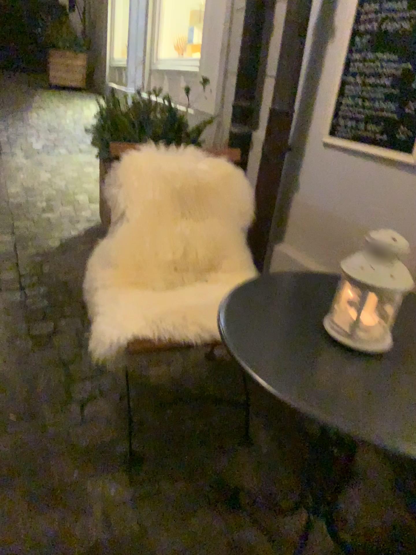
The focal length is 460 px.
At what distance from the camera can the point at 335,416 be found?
64cm

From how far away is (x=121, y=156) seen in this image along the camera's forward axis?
147 cm

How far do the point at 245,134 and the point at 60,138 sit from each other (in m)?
2.75

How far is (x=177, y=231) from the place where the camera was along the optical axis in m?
1.54

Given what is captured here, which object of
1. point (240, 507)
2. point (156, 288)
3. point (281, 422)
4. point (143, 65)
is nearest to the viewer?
point (240, 507)

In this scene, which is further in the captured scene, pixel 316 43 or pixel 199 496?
pixel 316 43

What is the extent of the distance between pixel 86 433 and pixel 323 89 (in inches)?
63.2

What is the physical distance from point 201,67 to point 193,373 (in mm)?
2149

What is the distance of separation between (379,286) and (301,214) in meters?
1.36

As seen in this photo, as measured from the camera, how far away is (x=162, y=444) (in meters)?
1.51

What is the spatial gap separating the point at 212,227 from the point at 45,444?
0.88m

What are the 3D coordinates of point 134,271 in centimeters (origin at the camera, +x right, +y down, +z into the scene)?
(-24, 0, 149)

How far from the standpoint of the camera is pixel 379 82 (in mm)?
1632

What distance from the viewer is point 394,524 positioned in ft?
4.21

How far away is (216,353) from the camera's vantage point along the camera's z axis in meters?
1.86

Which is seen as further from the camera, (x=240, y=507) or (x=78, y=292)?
(x=78, y=292)

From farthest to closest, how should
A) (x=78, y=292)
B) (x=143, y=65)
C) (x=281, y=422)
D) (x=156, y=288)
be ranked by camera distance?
(x=143, y=65)
(x=78, y=292)
(x=281, y=422)
(x=156, y=288)

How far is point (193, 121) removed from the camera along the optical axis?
253 cm

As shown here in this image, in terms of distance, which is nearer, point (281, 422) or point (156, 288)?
point (156, 288)

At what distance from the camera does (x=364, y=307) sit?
0.80 metres

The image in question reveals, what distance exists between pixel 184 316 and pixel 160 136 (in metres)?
1.41

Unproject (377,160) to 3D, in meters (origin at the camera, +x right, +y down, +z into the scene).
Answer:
(0.62, -0.40, 1.68)

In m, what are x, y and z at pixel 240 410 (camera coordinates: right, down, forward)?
(0.12, 0.50, 1.68)
